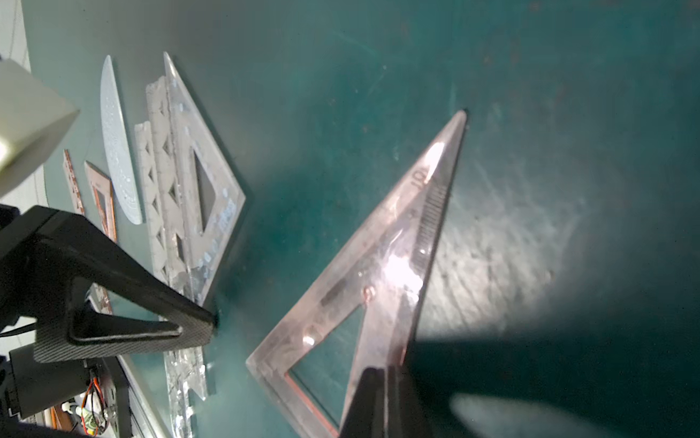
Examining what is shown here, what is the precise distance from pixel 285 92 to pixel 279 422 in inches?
4.82

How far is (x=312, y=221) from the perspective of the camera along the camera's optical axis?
0.119 m

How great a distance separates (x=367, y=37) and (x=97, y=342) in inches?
7.06

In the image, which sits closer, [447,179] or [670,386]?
[670,386]

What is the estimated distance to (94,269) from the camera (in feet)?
0.548

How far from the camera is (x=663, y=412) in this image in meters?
0.060

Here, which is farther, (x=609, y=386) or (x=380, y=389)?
(x=380, y=389)

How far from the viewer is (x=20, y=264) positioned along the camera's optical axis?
0.160 meters

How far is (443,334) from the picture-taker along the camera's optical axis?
0.294 feet

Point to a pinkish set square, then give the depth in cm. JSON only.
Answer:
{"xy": [354, 274], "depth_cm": 10.9}

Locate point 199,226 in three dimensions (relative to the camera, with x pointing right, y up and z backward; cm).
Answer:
(-7.3, -0.2, -18.3)

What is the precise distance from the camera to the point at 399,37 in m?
0.084

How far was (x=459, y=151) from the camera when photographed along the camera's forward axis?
7.8 centimetres

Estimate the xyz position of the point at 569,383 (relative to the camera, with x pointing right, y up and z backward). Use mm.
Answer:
(43, -30, -70)

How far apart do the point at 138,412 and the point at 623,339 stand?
376mm

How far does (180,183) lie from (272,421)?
0.115m

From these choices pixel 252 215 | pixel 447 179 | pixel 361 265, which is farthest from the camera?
pixel 252 215

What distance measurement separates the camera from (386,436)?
8.0 centimetres
